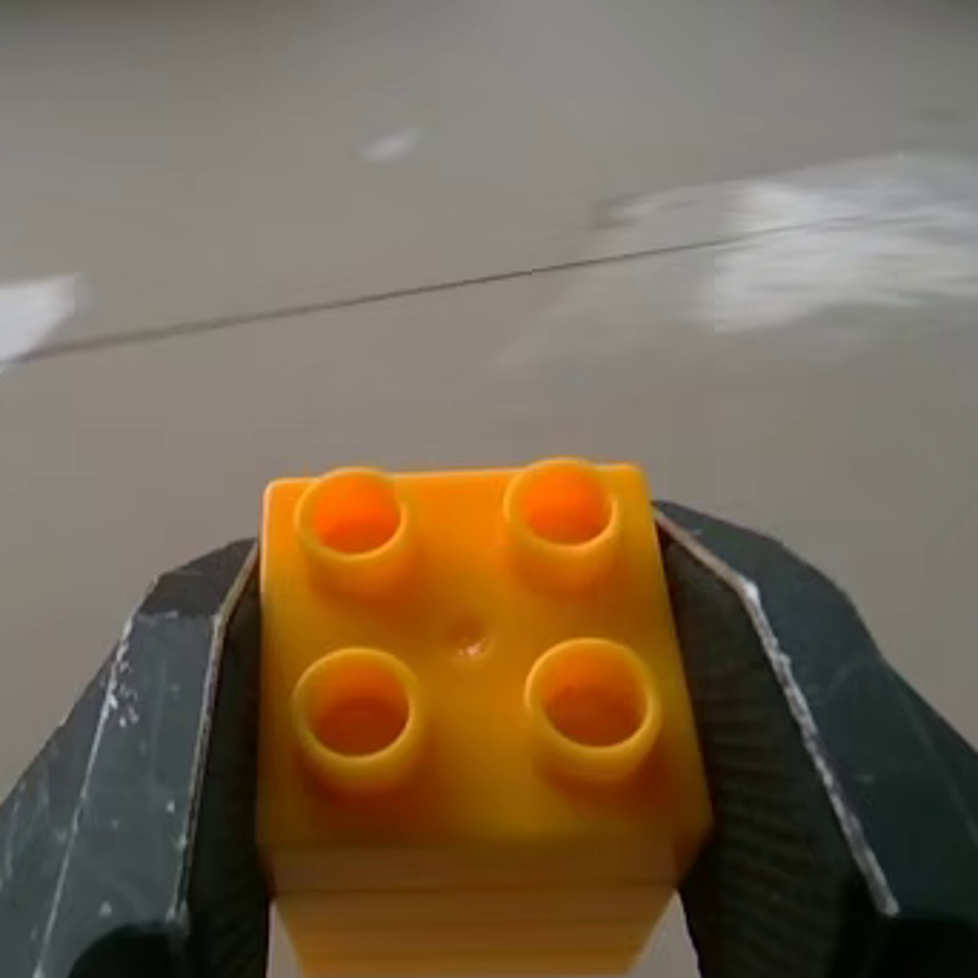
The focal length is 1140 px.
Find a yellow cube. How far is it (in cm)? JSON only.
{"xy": [476, 707], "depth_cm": 8.2}
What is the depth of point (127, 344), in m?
0.20
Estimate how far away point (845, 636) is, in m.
0.07
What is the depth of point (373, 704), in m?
0.08
